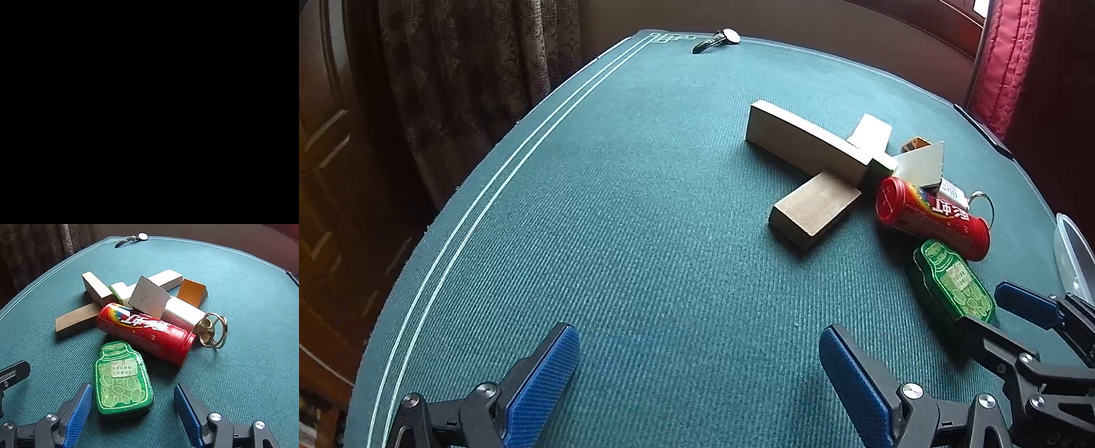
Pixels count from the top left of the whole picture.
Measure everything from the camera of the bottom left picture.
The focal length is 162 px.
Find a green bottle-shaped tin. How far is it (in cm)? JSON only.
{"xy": [123, 380], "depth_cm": 12.0}
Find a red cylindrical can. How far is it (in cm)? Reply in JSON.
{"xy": [146, 333], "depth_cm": 13.4}
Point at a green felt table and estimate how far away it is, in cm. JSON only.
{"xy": [29, 321], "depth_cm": 21.4}
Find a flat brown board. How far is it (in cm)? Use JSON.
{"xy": [76, 320], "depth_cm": 17.8}
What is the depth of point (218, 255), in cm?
32.3
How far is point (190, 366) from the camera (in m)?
0.142
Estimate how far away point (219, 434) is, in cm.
6.0
